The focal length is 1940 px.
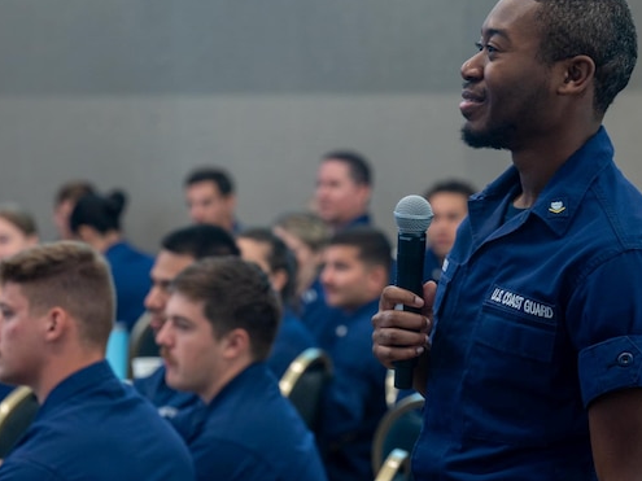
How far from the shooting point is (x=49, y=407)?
14.0 ft

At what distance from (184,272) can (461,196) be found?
519 centimetres

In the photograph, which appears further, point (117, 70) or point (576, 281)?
point (117, 70)

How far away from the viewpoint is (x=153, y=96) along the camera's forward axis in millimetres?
13783

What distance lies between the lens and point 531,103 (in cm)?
249

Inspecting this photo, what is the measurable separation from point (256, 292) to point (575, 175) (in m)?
2.91

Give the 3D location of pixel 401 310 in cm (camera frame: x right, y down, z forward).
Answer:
(11, 9, 259)

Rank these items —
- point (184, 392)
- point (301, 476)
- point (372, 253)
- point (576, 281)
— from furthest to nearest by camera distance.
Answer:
point (372, 253) → point (184, 392) → point (301, 476) → point (576, 281)

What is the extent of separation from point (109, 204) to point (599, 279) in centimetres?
914

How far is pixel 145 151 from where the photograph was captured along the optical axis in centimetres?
1381

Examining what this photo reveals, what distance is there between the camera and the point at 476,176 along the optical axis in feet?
42.5

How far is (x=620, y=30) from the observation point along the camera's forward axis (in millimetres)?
2513

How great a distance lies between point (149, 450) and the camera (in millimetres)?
4141

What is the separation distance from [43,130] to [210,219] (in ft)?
8.33

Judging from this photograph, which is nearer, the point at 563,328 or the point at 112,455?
the point at 563,328

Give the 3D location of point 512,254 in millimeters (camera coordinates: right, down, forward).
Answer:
(249, 19, 2523)

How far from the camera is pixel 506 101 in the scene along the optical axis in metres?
2.49

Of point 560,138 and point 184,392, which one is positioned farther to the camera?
point 184,392

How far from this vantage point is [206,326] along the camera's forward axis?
17.1 ft

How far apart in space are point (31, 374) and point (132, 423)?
13.2 inches

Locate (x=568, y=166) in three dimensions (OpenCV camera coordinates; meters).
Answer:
(0.32, -0.10, 2.53)

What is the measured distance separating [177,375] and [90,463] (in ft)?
3.91

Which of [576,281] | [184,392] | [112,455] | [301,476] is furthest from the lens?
[184,392]
